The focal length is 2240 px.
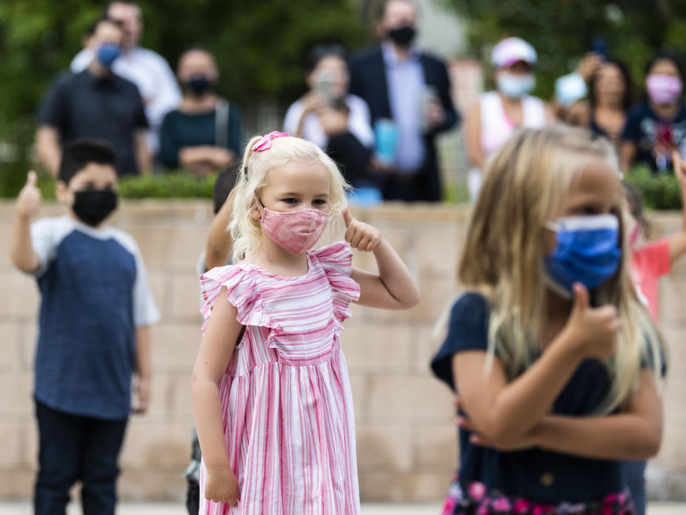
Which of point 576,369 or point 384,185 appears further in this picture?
point 384,185

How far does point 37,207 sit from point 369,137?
219 inches

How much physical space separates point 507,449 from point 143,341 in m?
4.85

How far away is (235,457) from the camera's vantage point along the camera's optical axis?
20.0 feet

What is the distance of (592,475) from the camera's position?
15.5 ft

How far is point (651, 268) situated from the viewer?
8.13 metres

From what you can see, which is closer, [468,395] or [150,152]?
[468,395]

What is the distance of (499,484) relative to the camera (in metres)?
4.72

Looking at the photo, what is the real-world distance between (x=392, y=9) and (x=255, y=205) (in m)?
8.84

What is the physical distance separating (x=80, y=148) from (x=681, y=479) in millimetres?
4652

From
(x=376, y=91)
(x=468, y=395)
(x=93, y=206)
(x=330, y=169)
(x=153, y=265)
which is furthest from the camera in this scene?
(x=376, y=91)

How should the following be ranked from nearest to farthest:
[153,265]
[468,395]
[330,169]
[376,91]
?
[468,395]
[330,169]
[153,265]
[376,91]

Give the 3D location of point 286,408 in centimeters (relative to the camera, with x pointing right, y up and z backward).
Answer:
(-16, -41, -613)

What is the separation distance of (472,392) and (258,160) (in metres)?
1.78

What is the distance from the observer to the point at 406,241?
12.0m

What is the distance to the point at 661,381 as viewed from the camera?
15.9ft

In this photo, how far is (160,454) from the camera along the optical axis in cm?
1197

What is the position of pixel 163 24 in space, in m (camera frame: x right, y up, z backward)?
(-2.90, 3.76, -36.12)

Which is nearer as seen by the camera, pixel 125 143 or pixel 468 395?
pixel 468 395

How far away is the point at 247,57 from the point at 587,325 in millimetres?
34054

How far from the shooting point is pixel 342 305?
6523mm

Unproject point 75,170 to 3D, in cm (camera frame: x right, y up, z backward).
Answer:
(-106, 35, -886)

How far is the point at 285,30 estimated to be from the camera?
38.9 meters
